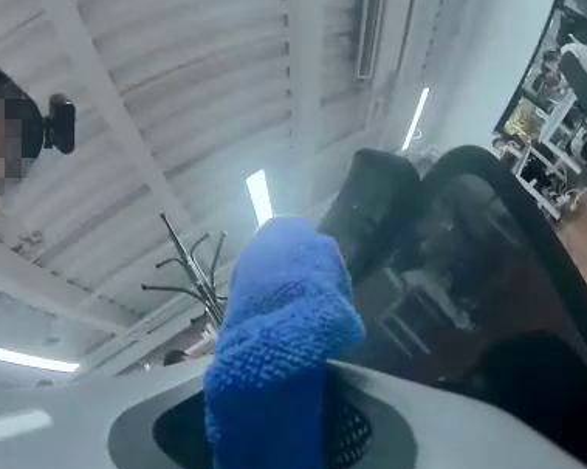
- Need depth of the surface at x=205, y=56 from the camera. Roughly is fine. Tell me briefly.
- Approximately 1.4 m.
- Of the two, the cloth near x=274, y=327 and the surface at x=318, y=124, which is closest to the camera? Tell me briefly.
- The cloth near x=274, y=327.
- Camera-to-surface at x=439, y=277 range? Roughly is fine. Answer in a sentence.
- It's 0.4 m away.
